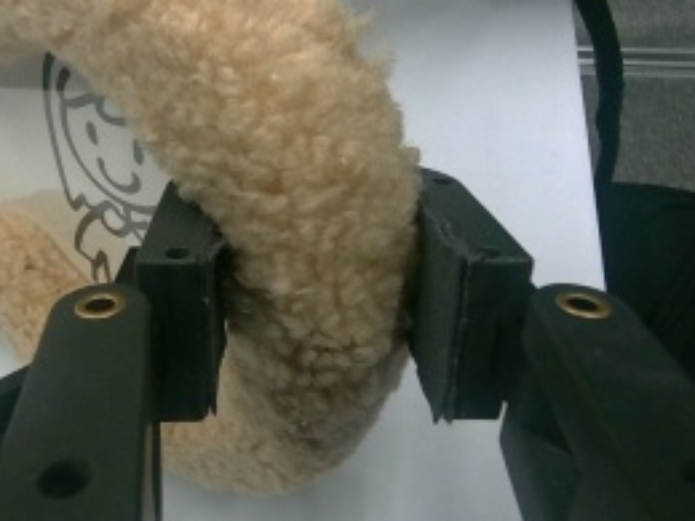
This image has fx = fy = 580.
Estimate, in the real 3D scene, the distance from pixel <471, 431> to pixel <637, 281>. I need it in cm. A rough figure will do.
18 centimeters

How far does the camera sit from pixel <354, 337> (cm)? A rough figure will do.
9 centimeters

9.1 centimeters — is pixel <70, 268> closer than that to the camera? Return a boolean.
false

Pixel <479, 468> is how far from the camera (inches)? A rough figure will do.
6 inches

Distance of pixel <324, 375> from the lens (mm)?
97 millimeters

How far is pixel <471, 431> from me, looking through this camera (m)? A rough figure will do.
0.15 meters

